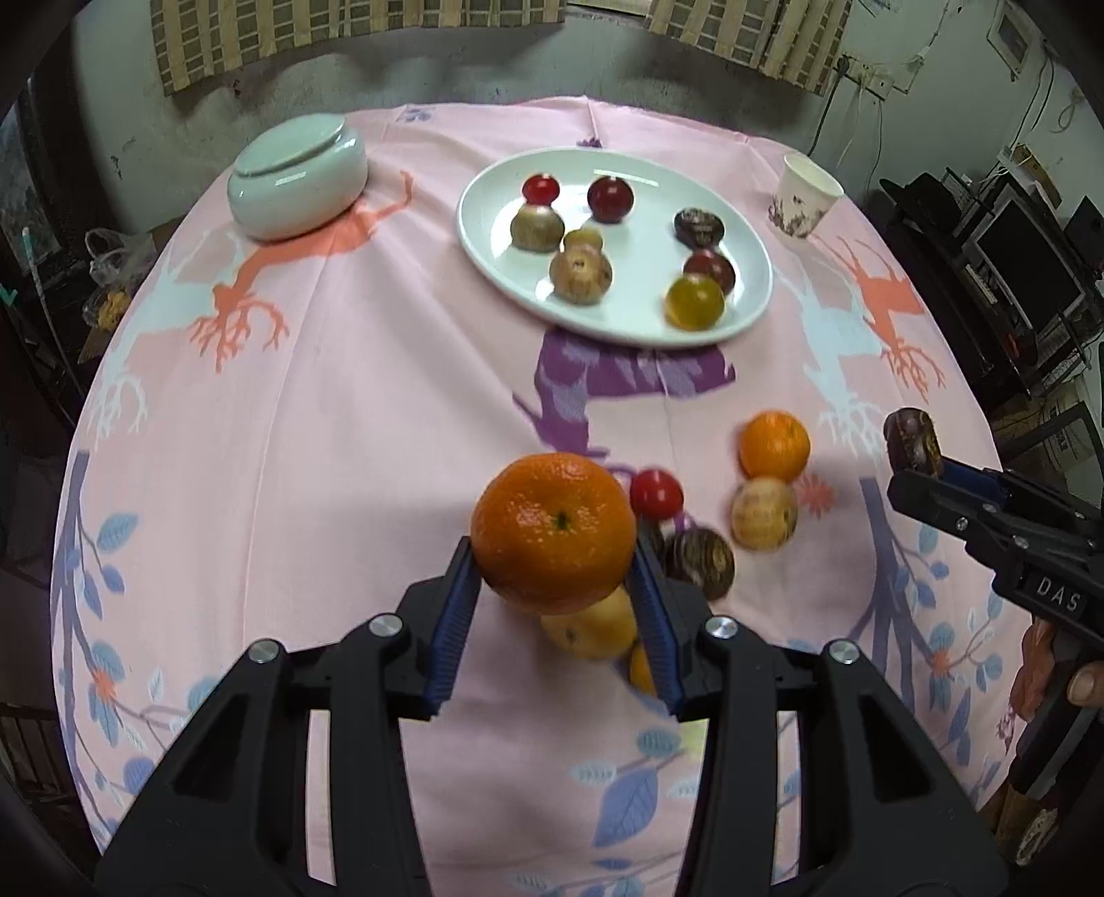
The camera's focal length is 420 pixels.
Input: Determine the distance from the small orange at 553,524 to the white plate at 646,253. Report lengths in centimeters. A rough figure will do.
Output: That's roughly 29cm.
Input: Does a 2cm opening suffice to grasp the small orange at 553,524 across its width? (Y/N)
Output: N
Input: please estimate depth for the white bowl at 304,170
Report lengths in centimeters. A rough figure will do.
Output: The white bowl at 304,170 sits about 25cm away.
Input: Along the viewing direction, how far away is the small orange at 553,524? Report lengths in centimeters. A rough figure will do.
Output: I'd estimate 10cm.
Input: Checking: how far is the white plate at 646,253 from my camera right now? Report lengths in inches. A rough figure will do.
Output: That's 13in.
